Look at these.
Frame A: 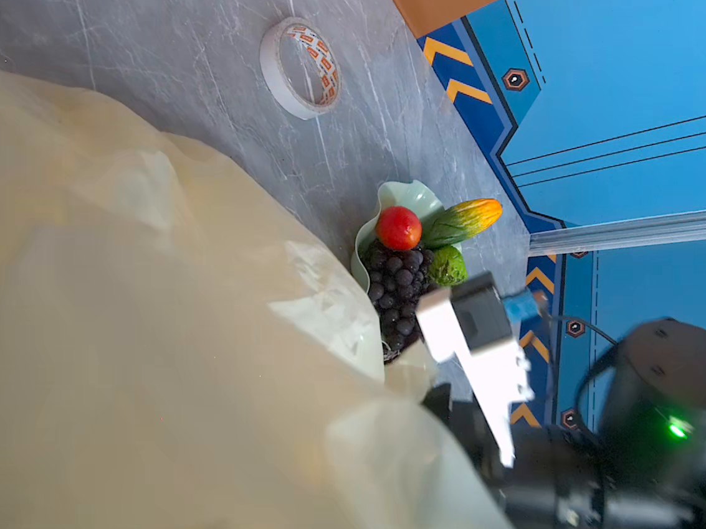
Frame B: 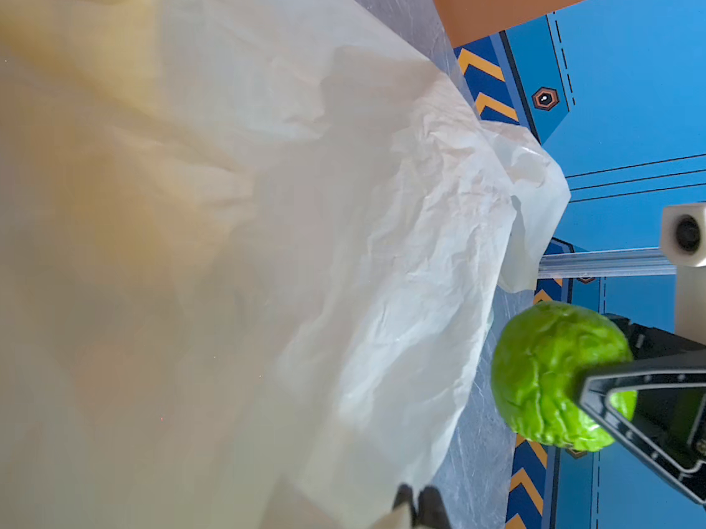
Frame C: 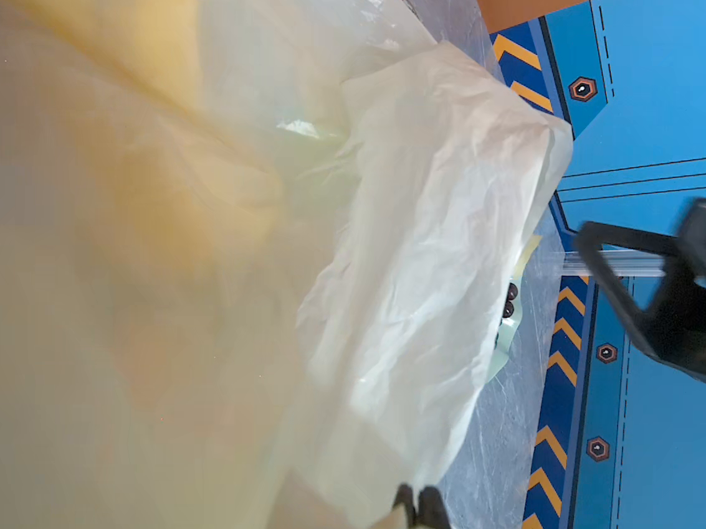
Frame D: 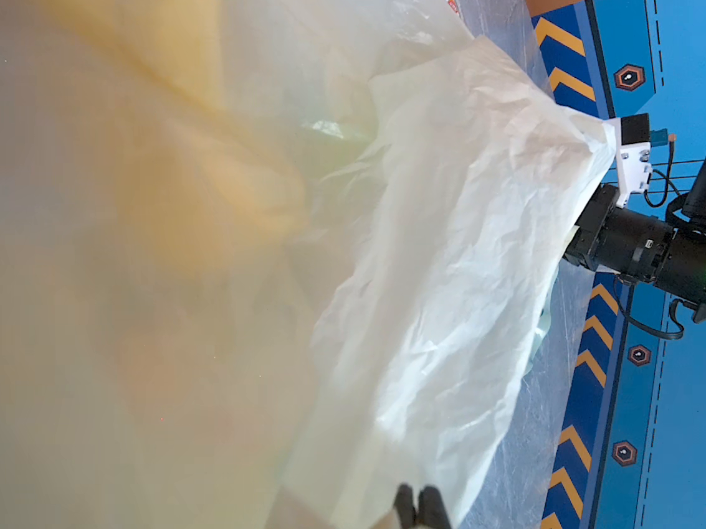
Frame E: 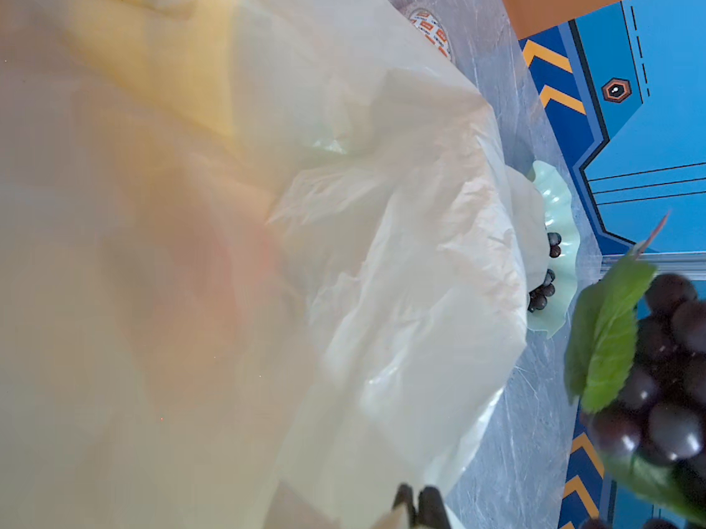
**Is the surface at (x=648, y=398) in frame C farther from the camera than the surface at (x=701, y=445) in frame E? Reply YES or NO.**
YES

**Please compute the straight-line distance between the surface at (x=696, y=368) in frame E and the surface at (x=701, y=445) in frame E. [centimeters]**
2.6 cm

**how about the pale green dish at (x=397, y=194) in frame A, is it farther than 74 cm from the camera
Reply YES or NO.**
NO

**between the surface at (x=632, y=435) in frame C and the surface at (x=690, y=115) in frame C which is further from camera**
the surface at (x=632, y=435) in frame C

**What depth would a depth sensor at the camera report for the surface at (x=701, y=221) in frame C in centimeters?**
12.8 cm

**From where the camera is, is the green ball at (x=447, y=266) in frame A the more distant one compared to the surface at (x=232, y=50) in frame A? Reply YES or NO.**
YES

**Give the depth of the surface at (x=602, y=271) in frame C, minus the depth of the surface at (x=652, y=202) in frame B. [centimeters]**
-56.7 cm

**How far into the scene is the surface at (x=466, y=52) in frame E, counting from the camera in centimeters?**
52.1 cm

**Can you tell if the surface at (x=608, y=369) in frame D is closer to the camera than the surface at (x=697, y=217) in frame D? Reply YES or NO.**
NO

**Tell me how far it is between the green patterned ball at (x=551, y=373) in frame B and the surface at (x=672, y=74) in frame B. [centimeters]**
64.8 cm

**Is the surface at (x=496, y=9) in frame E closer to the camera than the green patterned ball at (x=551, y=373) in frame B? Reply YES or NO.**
NO

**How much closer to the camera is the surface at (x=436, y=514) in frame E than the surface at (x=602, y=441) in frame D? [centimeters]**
67.7 cm

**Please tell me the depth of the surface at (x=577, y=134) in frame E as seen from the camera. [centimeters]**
73.9 cm

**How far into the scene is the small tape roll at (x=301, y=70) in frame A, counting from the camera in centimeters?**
49.2 cm

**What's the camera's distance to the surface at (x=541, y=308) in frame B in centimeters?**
20.8 cm

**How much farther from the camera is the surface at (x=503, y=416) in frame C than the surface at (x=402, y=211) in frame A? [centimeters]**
20.4 cm

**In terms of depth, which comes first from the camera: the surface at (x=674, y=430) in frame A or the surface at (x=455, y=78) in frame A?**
the surface at (x=674, y=430) in frame A

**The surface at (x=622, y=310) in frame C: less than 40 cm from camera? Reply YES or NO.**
YES

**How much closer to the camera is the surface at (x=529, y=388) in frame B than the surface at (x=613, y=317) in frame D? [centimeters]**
68.1 cm

